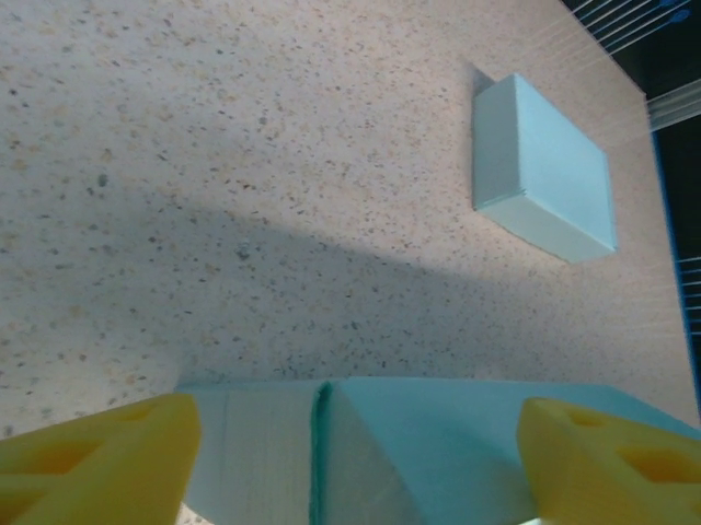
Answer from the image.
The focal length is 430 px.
1. Let me know the depth of point (331, 179). Use centimeters.
Depth: 24.2 centimetres.
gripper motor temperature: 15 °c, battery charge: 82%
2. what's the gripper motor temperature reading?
15 °c
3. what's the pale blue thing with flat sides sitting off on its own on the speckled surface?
it looks like a small closed box.
4. What is the depth value of the box near (438, 439) in centimeters?
Somewhere near 9.5 centimetres.
5. How far is the box near (438, 439) from point (75, 125) in centimeters?
~17.4 centimetres
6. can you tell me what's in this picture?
a gripper's two yellow fingers are on either side of a pale blue boxy object on a speckled beige surface, with a smaller light blue box further off and something dark with thin lines in the corner.
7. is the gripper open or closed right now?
the gripper is open, with its two yellow fingers spread apart.
